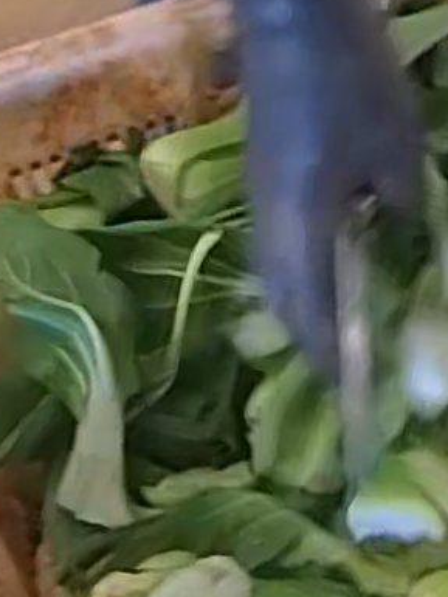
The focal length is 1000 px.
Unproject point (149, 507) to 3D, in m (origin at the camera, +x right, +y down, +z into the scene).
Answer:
(-0.033, 0.094, 0.445)

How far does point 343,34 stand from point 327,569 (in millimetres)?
217

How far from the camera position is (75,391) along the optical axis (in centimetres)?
43.2

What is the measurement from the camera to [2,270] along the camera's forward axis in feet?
1.529

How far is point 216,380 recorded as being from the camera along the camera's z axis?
0.474 meters

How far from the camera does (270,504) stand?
1.388ft

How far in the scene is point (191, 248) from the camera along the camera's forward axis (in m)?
0.466

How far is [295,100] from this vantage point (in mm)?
348

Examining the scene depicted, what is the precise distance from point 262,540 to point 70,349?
0.380 feet

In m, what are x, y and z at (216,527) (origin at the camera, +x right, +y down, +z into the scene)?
(-0.003, 0.097, 0.417)

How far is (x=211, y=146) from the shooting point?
1.706ft

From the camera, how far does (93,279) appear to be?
1.524ft

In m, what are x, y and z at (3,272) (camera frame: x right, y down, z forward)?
(-0.099, -0.011, 0.466)

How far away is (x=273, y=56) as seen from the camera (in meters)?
0.348
